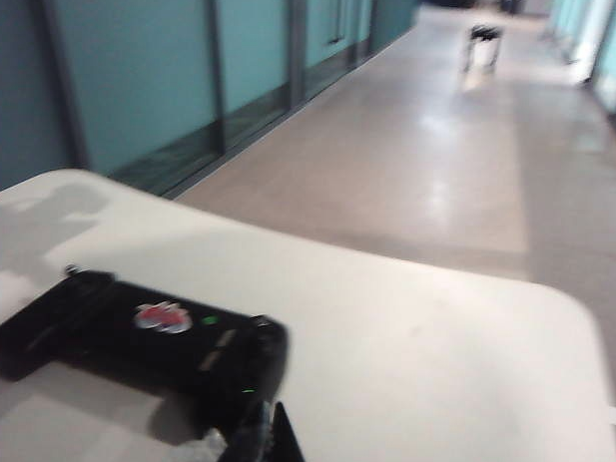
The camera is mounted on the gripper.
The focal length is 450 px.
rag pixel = Not found
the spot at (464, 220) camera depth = 2.1 metres
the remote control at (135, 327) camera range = 0.4 metres
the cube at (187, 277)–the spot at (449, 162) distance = No cube in this image
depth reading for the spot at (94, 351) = 0.3 metres
